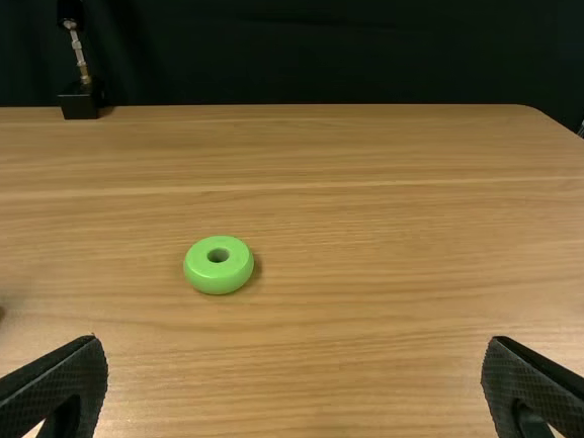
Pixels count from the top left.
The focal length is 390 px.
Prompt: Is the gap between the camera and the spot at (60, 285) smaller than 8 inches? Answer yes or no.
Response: No.

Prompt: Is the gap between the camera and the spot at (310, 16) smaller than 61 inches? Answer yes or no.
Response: Yes.

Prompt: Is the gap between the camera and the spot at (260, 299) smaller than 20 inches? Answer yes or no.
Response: Yes.

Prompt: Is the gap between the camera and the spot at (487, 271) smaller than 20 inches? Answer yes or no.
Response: Yes.

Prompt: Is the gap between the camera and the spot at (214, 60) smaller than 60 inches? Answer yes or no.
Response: Yes.

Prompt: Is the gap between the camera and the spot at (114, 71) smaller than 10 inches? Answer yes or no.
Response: No.

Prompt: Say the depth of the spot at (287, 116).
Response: I'd estimate 22.1 inches.

